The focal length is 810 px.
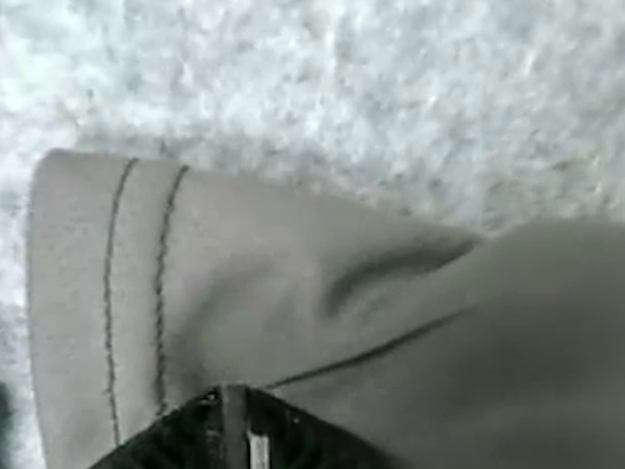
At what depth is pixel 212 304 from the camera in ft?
0.43

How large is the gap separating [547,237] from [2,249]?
0.09 meters

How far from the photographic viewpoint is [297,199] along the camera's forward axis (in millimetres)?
131

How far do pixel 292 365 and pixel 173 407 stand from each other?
0.02 meters

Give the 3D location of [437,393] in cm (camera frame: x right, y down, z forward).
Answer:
(2.1, 2.7, 13.6)

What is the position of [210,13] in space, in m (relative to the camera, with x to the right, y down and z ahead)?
(-0.017, -0.036, 0.134)

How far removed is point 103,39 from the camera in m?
0.13

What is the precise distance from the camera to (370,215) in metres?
0.13

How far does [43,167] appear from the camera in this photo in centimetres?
13.7

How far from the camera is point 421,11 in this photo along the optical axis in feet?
0.45

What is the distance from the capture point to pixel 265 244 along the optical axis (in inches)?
5.11

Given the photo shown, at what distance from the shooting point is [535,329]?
0.13 meters

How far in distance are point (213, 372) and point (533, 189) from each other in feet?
0.21

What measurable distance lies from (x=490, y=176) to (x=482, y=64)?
1.9 cm

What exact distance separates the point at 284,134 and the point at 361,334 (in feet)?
0.12

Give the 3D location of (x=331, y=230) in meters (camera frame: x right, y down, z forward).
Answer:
(0.003, -0.001, 0.130)

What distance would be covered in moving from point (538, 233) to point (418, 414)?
36 millimetres

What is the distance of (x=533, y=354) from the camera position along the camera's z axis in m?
0.14
